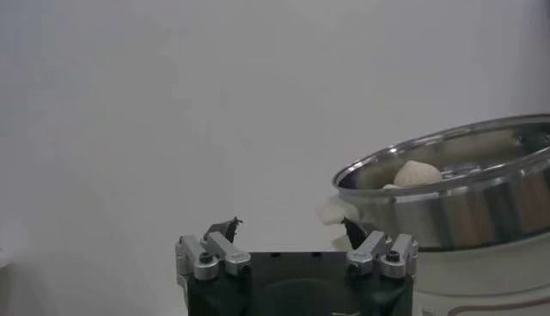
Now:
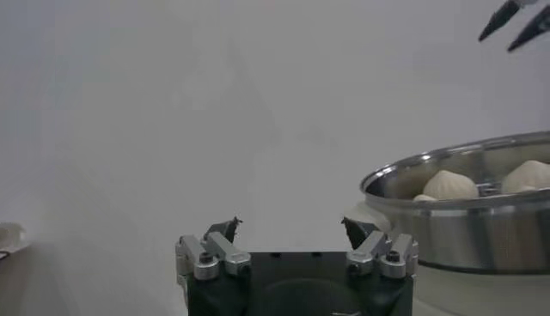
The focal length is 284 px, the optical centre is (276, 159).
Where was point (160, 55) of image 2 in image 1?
[134, 65]
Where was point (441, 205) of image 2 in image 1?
[405, 191]
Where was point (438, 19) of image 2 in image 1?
[401, 19]
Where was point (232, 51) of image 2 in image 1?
[206, 57]
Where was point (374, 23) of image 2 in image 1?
[341, 25]
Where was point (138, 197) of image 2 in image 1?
[121, 207]
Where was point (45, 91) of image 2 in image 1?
[17, 106]
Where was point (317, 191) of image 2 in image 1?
[298, 189]
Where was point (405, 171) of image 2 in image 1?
[375, 164]
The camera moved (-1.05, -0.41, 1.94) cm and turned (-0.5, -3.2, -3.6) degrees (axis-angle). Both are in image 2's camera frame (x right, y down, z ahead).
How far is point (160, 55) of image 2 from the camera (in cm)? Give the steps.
In image 1: (134, 65)
Lens distortion: small
With the camera's turn undone = (134, 65) rotated by (0.5, 3.2, 3.6) degrees = (159, 57)
Parallax in y = 57 - 55 = 2 px, too small to triangulate
Estimated depth ≈ 60.8 cm
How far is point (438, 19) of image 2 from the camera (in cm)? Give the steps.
In image 1: (401, 19)
Lens distortion: small
With the camera's turn undone = (401, 19) rotated by (0.5, 3.2, 3.6) degrees = (430, 21)
Parallax in x = 430 - 438 = -8 px, too small to triangulate
Estimated depth ≈ 65.9 cm
